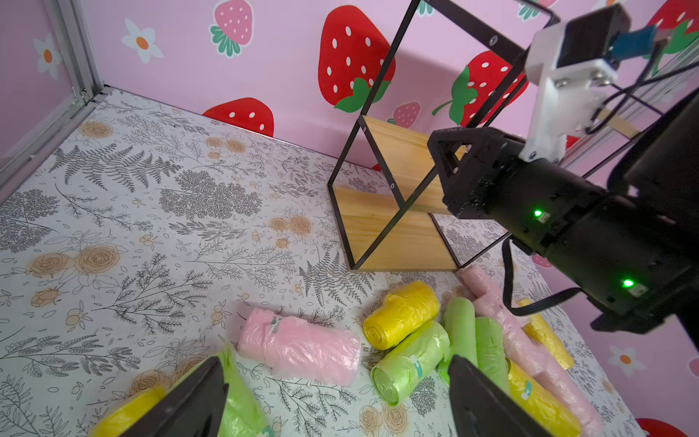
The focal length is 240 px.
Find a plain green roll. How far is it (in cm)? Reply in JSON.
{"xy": [409, 363], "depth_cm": 33.2}
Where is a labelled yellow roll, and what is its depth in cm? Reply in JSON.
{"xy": [537, 328], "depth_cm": 47.3}
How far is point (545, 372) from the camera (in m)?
0.423
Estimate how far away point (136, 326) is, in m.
0.278
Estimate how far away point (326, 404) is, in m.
0.307
